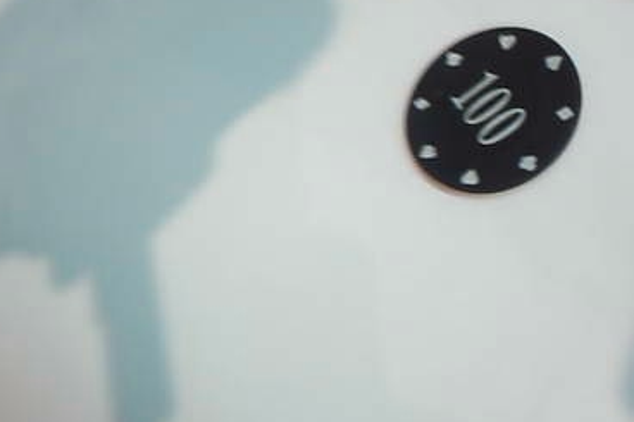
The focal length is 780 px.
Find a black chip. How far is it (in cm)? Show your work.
Position in the image: (495, 109)
Opposite edges: (409, 110), (579, 110)
Size in pixels = 579 - 409 = 170 px
Real size: about 3.8 cm
Depth = focal length * real size / size in pixels = 780 * 3.8 / 170 = 17.4 cm
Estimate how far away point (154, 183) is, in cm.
22.3
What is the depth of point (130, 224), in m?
0.223
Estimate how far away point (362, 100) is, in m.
0.192
